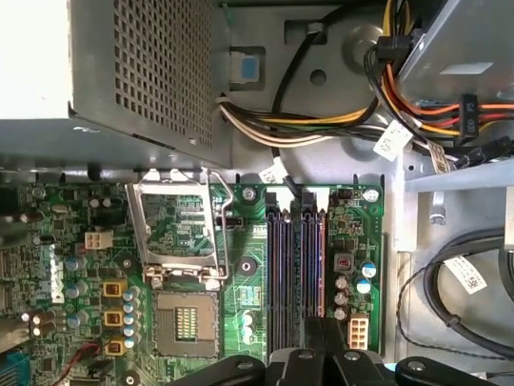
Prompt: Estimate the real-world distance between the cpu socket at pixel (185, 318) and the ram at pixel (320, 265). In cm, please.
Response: Approx. 9.1cm

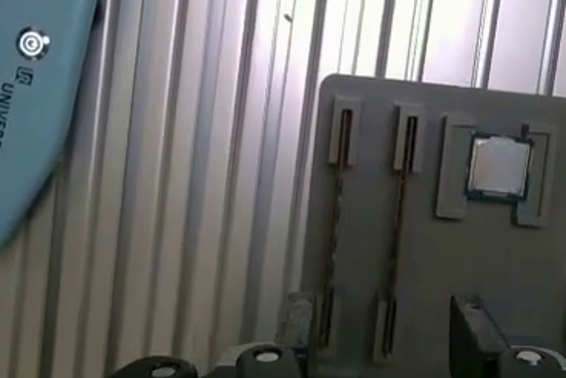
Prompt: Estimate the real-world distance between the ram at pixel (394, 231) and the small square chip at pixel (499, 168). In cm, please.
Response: Approx. 7.0cm

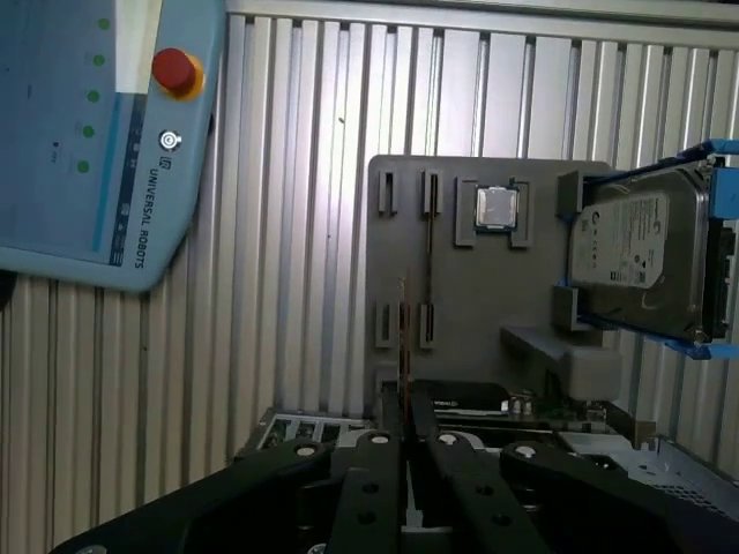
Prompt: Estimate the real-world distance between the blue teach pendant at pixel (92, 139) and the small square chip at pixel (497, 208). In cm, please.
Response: Approx. 32.6cm

